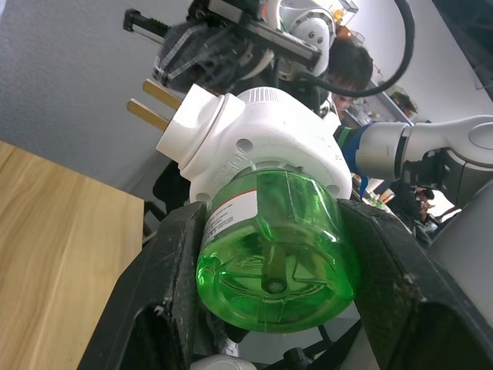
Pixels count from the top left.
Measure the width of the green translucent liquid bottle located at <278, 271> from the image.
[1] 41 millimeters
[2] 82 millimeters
[1]
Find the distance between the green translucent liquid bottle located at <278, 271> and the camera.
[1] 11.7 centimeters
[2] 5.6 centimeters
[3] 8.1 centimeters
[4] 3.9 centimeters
[3]
